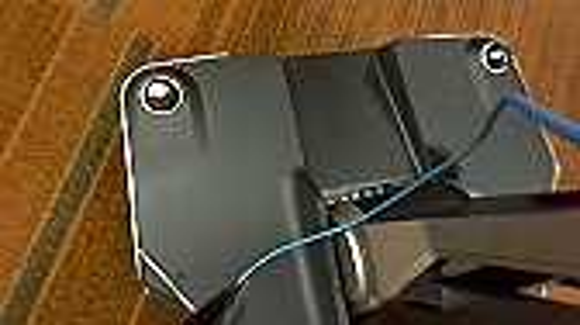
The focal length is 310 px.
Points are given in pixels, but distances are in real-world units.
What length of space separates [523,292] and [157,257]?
367mm

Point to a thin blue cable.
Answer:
(405, 191)

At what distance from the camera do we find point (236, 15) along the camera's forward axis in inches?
28.77

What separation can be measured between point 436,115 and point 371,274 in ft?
0.974

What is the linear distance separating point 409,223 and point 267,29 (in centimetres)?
62.3

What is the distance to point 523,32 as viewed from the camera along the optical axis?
3.049ft

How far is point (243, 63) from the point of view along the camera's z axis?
454 millimetres

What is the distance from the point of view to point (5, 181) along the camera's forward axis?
58.8 centimetres

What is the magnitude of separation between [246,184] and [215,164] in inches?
1.95

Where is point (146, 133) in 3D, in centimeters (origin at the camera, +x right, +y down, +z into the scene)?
(-18.6, -3.9, 40.7)

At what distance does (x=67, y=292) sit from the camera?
1.998 ft

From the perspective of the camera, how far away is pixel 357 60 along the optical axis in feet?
1.748

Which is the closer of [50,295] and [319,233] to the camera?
[319,233]

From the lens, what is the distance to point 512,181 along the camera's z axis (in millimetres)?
498

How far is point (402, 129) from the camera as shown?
50.3cm

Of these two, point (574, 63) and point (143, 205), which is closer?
point (143, 205)

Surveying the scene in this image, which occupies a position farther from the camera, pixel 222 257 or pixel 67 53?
pixel 67 53

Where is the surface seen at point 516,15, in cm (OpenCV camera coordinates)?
(66.9, -43.5, 92.1)
